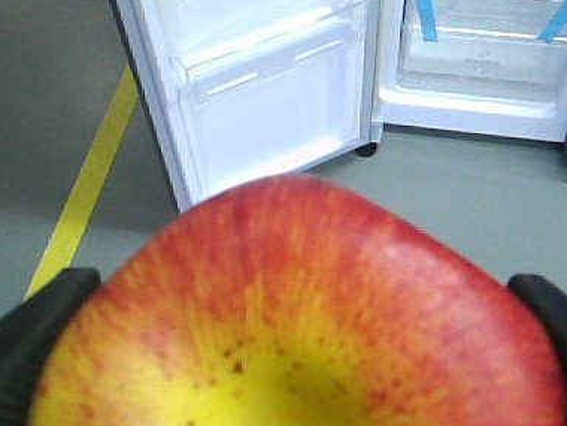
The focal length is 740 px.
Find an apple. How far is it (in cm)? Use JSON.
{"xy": [296, 359], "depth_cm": 8.8}
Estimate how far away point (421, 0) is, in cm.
123.8
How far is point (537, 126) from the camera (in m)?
1.40
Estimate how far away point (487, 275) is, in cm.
10.0
